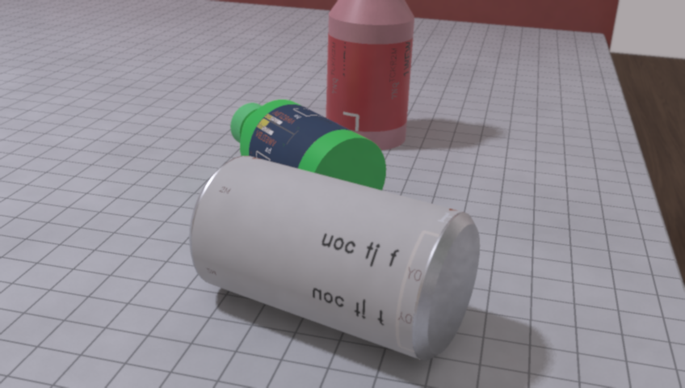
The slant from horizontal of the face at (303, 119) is 9°.
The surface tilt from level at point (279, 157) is 71°.
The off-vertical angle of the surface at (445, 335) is 0°.
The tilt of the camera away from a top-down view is 65°.
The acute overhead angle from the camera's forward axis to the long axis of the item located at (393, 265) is 61°.
